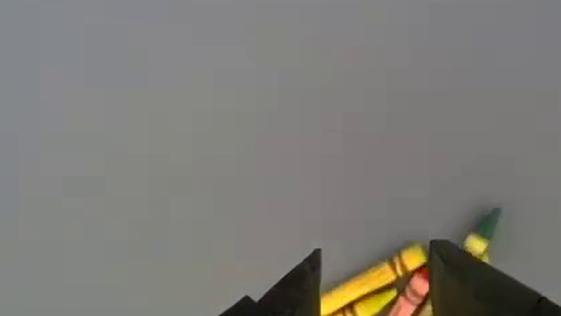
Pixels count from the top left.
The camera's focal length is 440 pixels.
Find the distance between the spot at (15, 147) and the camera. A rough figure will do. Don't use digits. Two hundred fifteen millimetres.
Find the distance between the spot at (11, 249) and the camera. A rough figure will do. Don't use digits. Two hundred twenty-seven millimetres.
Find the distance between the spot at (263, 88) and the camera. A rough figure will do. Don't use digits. One hundred eighty-two millimetres.
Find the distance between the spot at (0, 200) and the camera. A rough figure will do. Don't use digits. Two hundred twenty-three millimetres.
